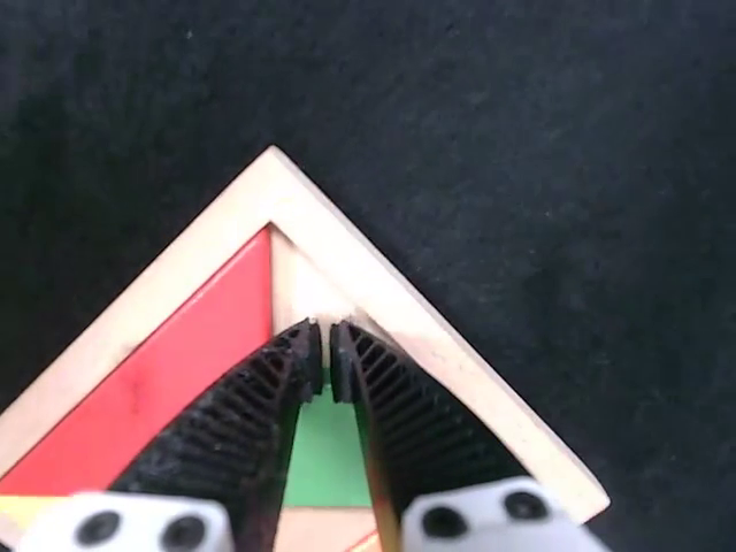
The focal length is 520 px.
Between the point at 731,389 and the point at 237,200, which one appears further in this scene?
the point at 731,389

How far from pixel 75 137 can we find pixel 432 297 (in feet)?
0.29

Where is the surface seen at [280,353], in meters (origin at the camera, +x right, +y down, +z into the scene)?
(-0.017, 0.018, 0.112)

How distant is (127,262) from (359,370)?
0.195ft

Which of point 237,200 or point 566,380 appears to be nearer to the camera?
point 237,200

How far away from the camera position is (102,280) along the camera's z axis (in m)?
0.12

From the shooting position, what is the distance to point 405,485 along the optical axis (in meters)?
0.08

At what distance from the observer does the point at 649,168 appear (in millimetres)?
119

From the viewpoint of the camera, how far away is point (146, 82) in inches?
4.31

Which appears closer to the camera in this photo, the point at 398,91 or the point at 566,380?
the point at 398,91

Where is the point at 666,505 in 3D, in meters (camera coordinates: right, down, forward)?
(0.087, 0.068, 0.149)

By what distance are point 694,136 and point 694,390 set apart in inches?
2.60

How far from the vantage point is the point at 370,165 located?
0.12 metres

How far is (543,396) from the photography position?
136 millimetres

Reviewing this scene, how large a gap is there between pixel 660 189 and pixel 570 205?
0.02 meters

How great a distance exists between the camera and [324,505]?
0.14 meters

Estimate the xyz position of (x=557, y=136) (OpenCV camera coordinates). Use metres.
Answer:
(0.044, -0.029, 0.116)

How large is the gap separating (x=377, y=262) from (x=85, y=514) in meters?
0.07

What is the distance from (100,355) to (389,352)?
6.7 cm

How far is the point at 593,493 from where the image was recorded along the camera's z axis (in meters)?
0.14

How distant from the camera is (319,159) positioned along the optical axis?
116mm
